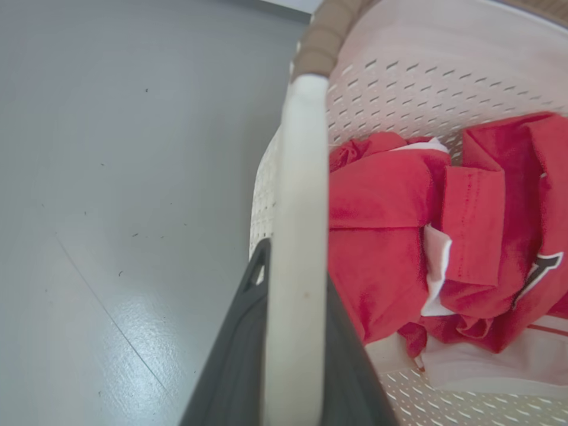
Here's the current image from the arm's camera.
The photo places point (190, 108) at a depth of 8.8 inches.
In terms of distance to the camera, between point (355, 106) and point (173, 131) the larger belongs to point (173, 131).
The z-distance from the camera to point (90, 133) is 8.1 inches.
The depth of point (93, 213) is 7.9 inches.
From the lens, point (31, 271) is about 7.3 inches away.
The scene depth at point (44, 315) is 7.3 inches.
